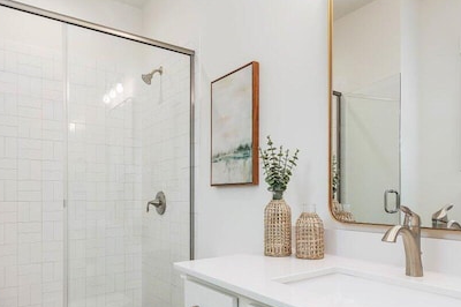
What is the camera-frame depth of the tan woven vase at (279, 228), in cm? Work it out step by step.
Edges: (278, 192), (278, 257)
True size across the view ≈ 25.6 cm
Apparent size = 257 − 192 = 65 px
Focal length ≈ 360 px
Depth = focal length × true size ÷ apparent size = 360 × 25.6 ÷ 65 = 141.8 cm
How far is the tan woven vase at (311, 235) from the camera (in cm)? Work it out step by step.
Edges: (309, 204), (309, 259)
True size across the view ≈ 20.3 cm
Apparent size = 259 − 204 = 55 px
Depth = focal length × true size ÷ apparent size = 360 × 20.3 ÷ 55 = 132.9 cm
